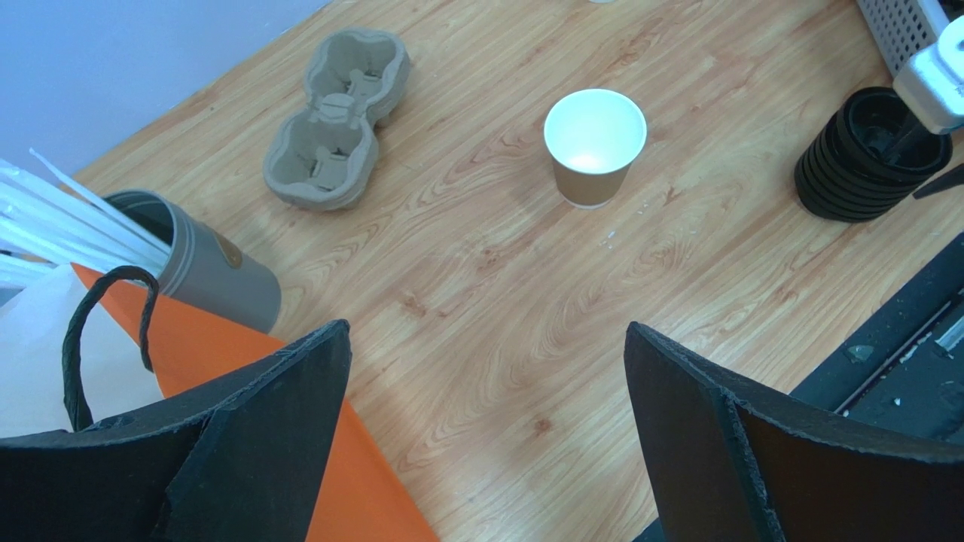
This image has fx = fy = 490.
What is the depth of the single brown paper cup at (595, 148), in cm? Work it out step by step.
Actual size ≈ 8.9 cm
Opposite edges: (545, 118), (629, 168)
Apparent size = √((629 − 545)² + (168 − 118)²) = 98 px
Distance from the camera = focal length × actual size / apparent size = 490 × 8.9 / 98 = 44.5 cm
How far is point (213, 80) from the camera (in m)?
0.626
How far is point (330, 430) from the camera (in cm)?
13.2
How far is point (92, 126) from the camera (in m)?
0.574
